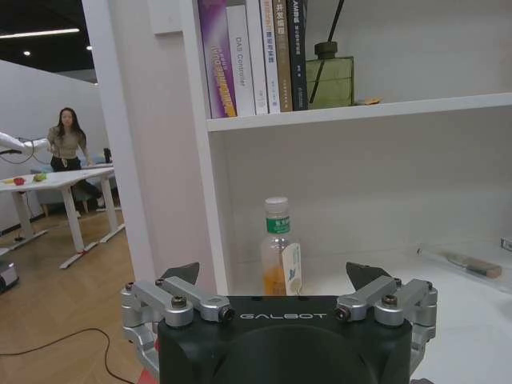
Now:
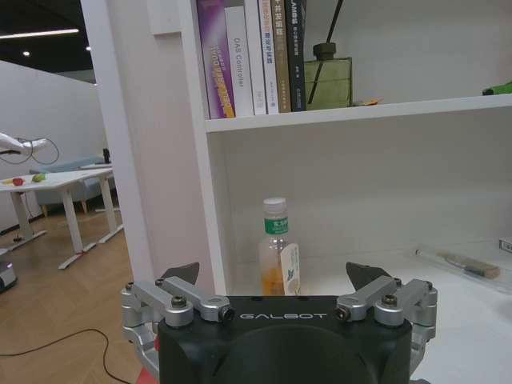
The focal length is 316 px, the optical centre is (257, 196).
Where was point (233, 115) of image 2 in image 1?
[234, 114]
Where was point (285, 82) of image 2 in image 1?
[286, 82]
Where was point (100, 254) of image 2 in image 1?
[101, 253]
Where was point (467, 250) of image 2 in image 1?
[469, 250]
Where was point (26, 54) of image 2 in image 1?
[27, 53]
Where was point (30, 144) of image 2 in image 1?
[31, 143]
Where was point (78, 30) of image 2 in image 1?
[78, 30]
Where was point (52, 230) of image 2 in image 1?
[53, 229]
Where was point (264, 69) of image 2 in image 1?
[265, 68]
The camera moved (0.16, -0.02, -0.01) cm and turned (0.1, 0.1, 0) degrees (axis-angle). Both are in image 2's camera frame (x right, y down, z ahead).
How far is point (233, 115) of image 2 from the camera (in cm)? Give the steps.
Match in image 1: (234, 114)
Lens distortion: small
With the camera's turn undone = (234, 114) rotated by (-0.1, -0.1, 0) degrees = (233, 115)
Parallax in x = 233 − 233 = 0 px, too small to triangulate
Depth by eye ≈ 52.4 cm
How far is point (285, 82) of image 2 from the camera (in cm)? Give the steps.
Match in image 1: (286, 82)
Lens distortion: small
With the camera's turn undone = (286, 82) rotated by (-0.1, -0.1, 0) degrees = (285, 83)
Parallax in y = 83 − 82 = 1 px, too small to triangulate
Depth by eye ≈ 50.6 cm
